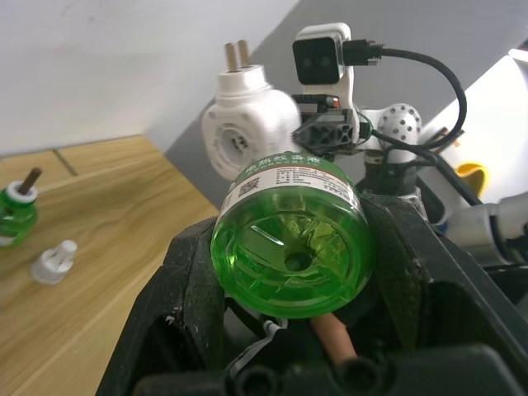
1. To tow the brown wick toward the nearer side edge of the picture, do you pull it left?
yes
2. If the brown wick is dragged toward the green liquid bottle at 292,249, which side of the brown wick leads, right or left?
right
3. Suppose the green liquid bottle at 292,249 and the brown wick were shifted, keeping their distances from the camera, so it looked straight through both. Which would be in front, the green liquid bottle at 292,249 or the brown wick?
the green liquid bottle
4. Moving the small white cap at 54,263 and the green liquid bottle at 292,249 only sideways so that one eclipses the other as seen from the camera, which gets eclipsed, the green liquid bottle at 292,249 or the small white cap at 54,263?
the small white cap
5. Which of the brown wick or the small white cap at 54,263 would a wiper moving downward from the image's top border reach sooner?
the brown wick
